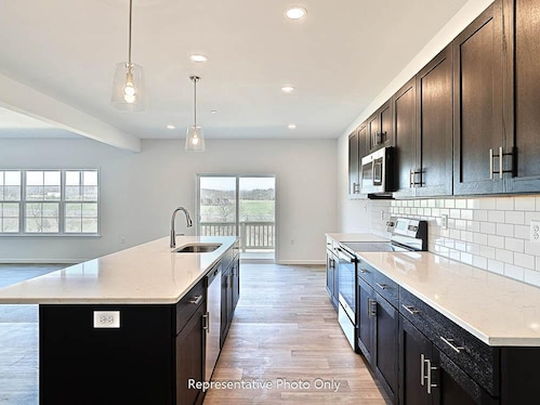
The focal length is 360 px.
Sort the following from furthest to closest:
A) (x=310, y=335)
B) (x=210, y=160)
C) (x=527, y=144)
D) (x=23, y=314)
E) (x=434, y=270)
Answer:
(x=210, y=160) > (x=23, y=314) > (x=310, y=335) > (x=434, y=270) > (x=527, y=144)

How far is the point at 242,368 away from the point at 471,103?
94.8 inches

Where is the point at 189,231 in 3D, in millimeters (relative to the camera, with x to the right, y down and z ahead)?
(-1655, 592, 7344)

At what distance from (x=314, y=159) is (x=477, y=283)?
18.9ft

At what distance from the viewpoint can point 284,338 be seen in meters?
3.43

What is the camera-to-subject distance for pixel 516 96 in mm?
1440

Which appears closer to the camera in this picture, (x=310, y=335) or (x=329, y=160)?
(x=310, y=335)

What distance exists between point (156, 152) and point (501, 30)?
683 centimetres

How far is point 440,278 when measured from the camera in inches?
77.2

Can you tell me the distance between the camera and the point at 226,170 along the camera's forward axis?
746 cm

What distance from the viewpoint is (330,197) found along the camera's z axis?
7468mm

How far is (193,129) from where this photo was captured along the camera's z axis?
3.86 meters

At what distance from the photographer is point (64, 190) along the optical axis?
7578mm

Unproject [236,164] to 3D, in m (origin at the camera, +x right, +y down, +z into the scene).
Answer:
(-0.70, -0.80, 7.46)

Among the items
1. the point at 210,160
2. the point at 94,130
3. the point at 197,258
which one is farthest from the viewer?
the point at 210,160

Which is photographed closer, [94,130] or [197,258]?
[197,258]

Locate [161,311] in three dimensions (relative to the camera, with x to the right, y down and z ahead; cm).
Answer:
(-50, 50, 163)

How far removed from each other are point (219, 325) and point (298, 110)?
130 inches

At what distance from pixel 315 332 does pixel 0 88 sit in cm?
400

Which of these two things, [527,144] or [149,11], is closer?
[527,144]

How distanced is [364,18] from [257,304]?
338 cm

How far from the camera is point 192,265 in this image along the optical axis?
2374 millimetres

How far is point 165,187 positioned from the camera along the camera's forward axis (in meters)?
7.47
